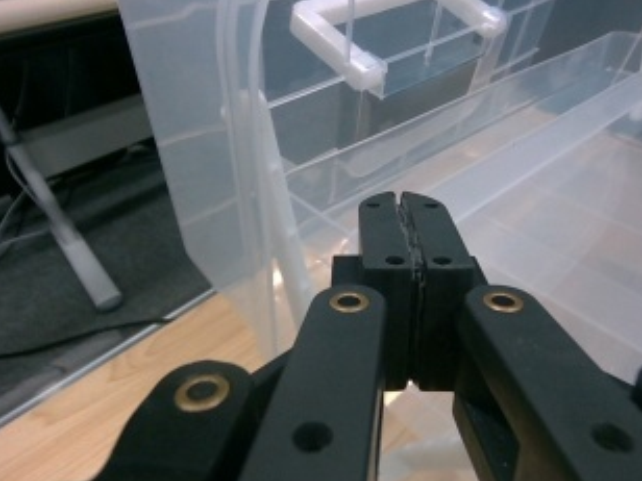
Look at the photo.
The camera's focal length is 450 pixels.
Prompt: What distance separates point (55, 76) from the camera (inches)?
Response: approximately 61.8 in

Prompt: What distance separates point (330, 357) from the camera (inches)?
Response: approximately 2.5 in

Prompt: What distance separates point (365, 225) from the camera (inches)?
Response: approximately 4.0 in

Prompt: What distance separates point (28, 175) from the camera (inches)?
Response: approximately 53.9 in

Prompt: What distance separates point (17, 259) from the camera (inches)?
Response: approximately 61.1 in

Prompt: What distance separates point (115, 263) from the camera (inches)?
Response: approximately 58.9 in

